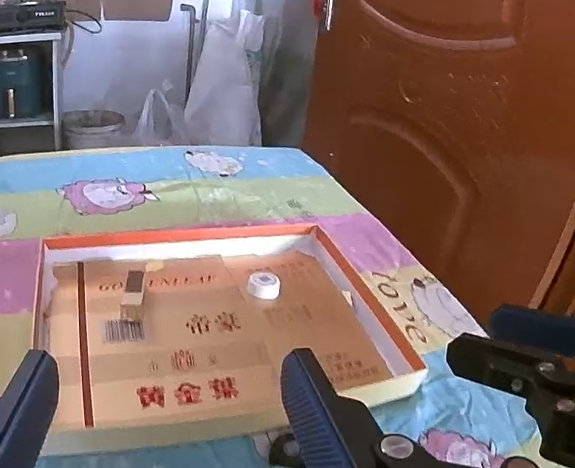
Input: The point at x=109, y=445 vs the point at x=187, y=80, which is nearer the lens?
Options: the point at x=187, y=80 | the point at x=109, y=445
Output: the point at x=109, y=445
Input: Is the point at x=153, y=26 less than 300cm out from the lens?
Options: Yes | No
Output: Yes
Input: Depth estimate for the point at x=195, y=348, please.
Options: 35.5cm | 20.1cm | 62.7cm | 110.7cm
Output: 35.5cm
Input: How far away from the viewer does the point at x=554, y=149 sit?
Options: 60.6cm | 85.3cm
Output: 60.6cm
